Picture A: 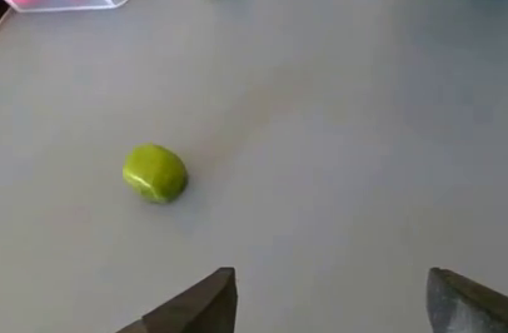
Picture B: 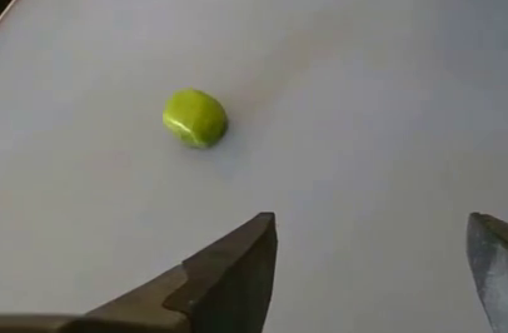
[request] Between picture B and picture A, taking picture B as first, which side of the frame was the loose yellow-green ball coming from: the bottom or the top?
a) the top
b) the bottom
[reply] a
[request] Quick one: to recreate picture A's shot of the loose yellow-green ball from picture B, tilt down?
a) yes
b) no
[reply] b
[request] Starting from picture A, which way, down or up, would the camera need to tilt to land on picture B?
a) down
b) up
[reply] a
